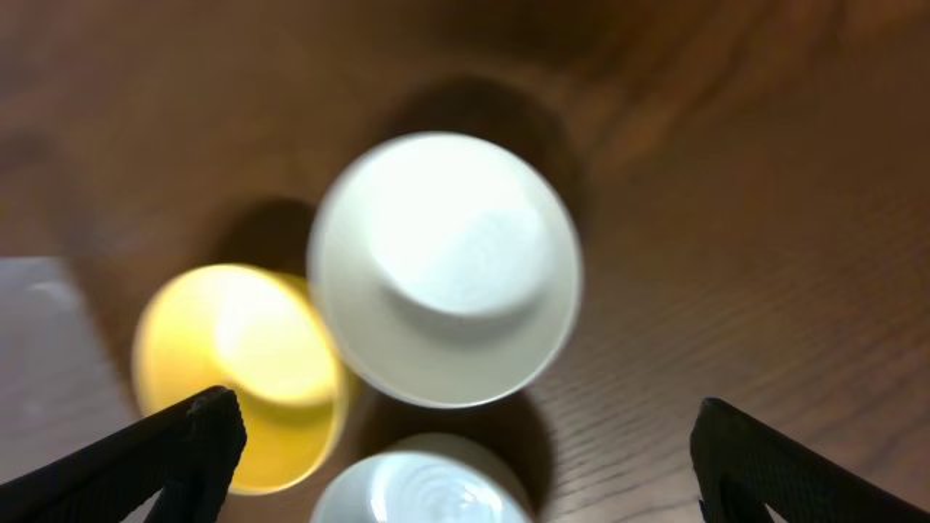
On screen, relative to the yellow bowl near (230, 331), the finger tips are lower.
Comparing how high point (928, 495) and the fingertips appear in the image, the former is lower.
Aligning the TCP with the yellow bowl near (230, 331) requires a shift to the left.
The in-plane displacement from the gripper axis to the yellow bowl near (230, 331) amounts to 13.8 cm left and 8.4 cm down.
